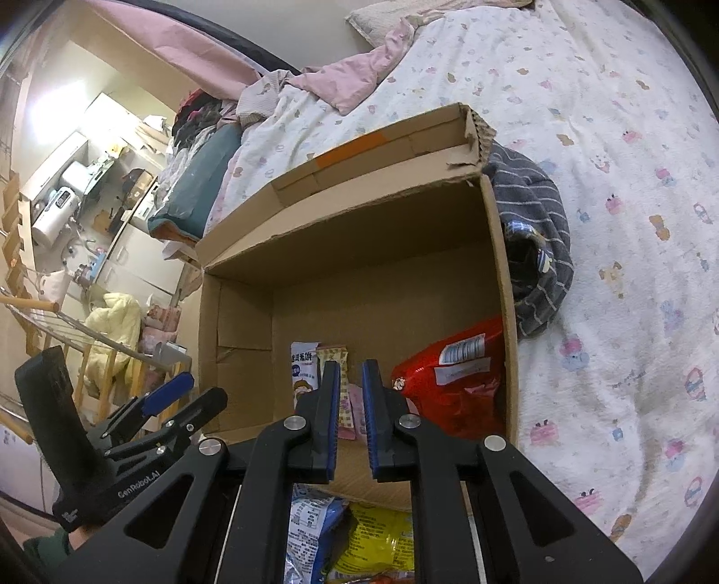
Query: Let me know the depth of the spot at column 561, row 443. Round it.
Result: Depth: 0.14 meters.
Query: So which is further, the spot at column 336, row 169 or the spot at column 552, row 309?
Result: The more distant is the spot at column 336, row 169.
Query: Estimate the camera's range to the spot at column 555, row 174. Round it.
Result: Estimated at 0.21 meters.
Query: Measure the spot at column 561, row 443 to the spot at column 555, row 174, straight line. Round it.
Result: It's about 0.25 meters.
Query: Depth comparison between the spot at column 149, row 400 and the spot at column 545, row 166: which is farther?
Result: It would be the spot at column 545, row 166.
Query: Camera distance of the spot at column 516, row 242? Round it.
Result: Depth: 0.18 meters.
